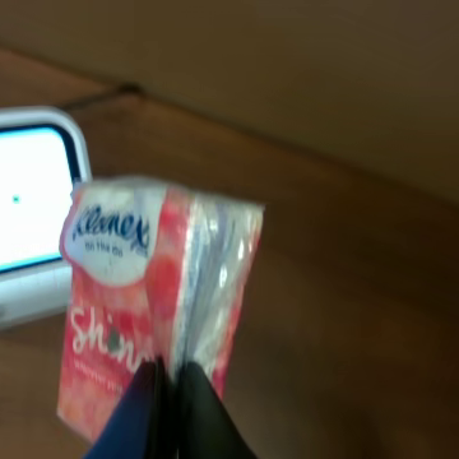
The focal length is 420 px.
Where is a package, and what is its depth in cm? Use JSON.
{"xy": [158, 240], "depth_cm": 9.5}
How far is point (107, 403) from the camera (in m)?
0.108
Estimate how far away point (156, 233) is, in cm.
9.6
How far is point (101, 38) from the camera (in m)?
0.323
